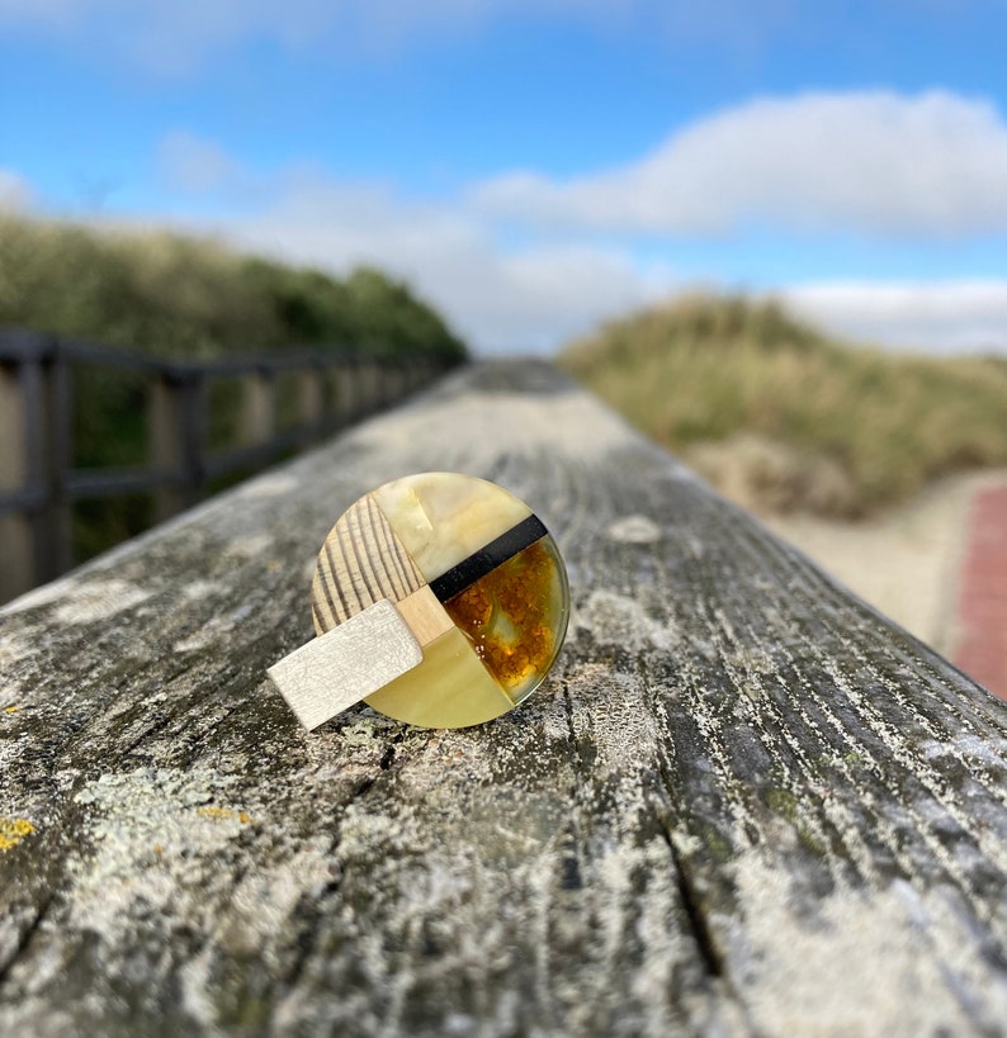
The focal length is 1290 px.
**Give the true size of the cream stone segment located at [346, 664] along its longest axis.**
2.2 centimeters.

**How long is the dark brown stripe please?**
2.0 centimeters.

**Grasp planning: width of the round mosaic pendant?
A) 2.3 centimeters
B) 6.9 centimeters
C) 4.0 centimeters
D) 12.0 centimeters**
C

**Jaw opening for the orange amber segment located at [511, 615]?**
1.8 centimeters.

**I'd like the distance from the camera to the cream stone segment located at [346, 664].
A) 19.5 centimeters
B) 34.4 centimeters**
A

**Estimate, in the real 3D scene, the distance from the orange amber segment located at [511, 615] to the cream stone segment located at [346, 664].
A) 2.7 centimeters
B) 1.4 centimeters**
A

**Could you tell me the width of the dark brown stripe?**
0.4 centimeters.

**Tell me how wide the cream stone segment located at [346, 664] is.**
1.1 centimeters.

